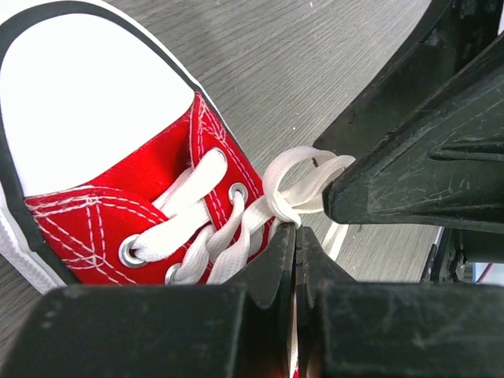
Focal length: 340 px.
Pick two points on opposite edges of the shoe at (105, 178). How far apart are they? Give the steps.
Real span ≈ 8.6 cm
Opposite edges: (37, 288), (179, 63)
Span in the image = √((179 − 37)² + (288 − 63)²) = 266 px
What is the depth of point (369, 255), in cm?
29.1
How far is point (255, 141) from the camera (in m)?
0.20
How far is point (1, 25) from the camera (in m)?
0.08
